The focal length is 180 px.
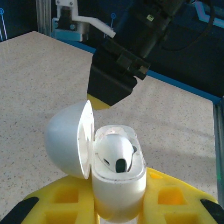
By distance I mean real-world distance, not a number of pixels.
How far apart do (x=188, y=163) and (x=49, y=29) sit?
697 millimetres

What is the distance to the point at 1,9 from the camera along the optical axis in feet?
1.82

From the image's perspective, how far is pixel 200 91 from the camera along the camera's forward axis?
2.099 feet

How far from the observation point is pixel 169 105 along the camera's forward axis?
524 millimetres

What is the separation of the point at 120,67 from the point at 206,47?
0.48 meters

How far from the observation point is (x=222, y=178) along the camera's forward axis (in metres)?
0.38

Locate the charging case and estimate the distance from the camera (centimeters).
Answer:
(118, 187), 5.7 centimeters

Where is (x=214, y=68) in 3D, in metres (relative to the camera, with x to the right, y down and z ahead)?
(0.338, -0.142, 0.587)

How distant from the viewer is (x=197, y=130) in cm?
46.6

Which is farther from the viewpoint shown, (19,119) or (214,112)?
(214,112)

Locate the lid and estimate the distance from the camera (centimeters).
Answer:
[67, 140], 5.8 centimeters

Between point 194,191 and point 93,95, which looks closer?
point 194,191

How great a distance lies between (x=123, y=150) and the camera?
0.210ft

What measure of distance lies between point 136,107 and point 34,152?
0.27 m

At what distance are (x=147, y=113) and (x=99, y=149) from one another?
1.373 feet

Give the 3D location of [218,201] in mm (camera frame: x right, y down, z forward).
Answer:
(198, 167, 330)

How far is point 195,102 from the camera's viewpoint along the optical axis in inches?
22.06

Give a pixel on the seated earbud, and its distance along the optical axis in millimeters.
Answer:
(115, 154), 63 millimeters

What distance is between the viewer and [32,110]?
0.40 m

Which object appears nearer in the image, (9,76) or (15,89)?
(15,89)
